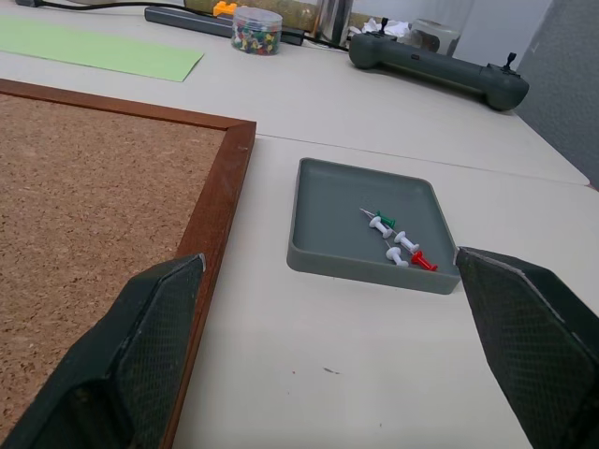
- What depth does the camera see the grey tray at pixel [318, 224] at (cm)? Use a full sentence.
- The picture puts the grey tray at pixel [318, 224] at a depth of 20.8 cm.
- What depth does the camera see point [384, 282] at (cm)? Tell me briefly.
- The picture puts point [384, 282] at a depth of 18.8 cm.
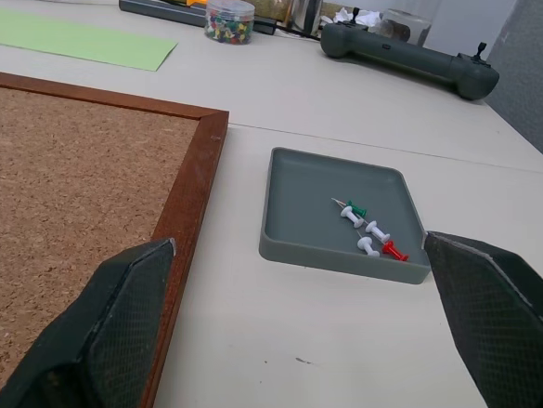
- What depth does the camera see the tray at pixel [340, 215] at (cm)? Use a full sentence.
- The picture puts the tray at pixel [340, 215] at a depth of 22.0 cm.
- What depth does the camera see the pushpins at pixel [372, 228] at (cm)? Use a full sentence.
- The picture puts the pushpins at pixel [372, 228] at a depth of 21.2 cm.
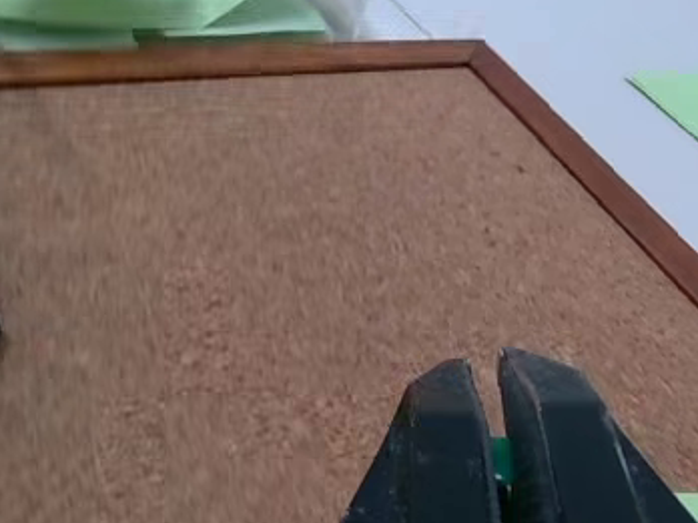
- What depth does the camera see point [251, 155] at (cm)? Tell me briefly.
- The picture puts point [251, 155] at a depth of 24.9 cm.
- What depth does the camera see point [644, 509] at (cm)? Tell me briefly.
- The picture puts point [644, 509] at a depth of 6.6 cm.
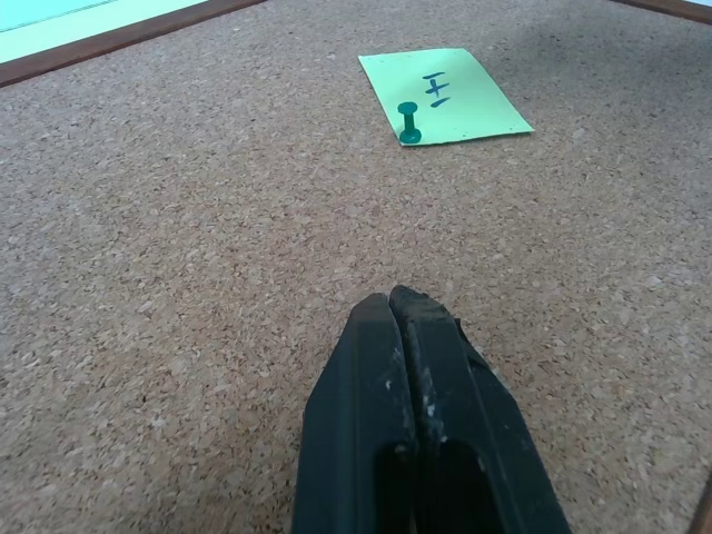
- What depth does the camera see point [121, 181] at (cm)? Tell me briefly.
- The picture puts point [121, 181] at a depth of 14.2 cm.
- What depth does the camera see the green pushpin at pixel [408, 122] at (cm)? Use a full sentence.
- The picture puts the green pushpin at pixel [408, 122] at a depth of 16.0 cm.
